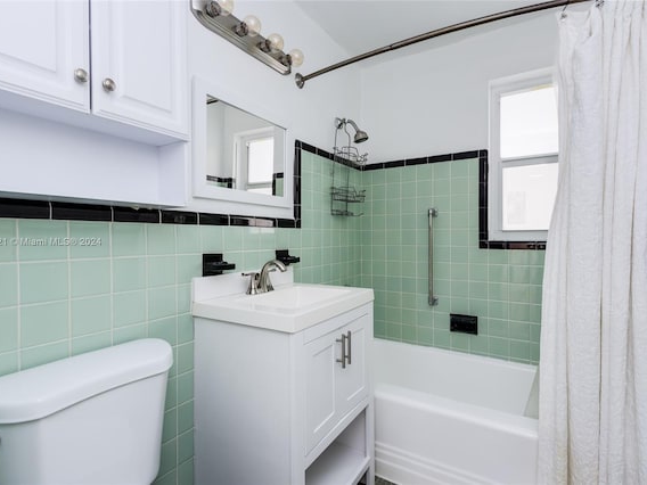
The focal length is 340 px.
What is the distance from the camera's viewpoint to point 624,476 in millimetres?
1277

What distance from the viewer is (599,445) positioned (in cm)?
131

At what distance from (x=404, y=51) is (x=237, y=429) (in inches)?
101

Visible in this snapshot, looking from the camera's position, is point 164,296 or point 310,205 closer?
point 164,296

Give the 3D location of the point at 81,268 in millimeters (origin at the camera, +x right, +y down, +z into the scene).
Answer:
(-745, 79, 1043)

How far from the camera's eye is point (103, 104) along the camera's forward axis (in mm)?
879

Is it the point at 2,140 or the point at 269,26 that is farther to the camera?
the point at 269,26

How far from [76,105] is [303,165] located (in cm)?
132

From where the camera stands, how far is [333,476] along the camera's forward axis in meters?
1.49

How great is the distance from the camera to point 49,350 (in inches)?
38.3

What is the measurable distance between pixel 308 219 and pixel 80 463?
4.95 feet

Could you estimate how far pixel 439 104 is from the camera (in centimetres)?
243

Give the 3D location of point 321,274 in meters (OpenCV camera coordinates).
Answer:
(-0.01, 0.21, 2.22)

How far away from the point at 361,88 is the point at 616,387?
243 cm

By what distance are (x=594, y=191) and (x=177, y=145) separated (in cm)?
154

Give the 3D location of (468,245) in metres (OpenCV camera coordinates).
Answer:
(0.99, 0.02, 2.34)

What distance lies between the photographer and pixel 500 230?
2.32 meters

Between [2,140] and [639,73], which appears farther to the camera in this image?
[639,73]

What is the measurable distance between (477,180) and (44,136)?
7.40 ft

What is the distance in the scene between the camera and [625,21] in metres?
1.28

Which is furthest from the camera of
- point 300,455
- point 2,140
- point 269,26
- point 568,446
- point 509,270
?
point 509,270

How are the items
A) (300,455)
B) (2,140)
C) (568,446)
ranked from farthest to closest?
(568,446)
(300,455)
(2,140)

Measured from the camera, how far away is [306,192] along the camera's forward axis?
2.08 metres
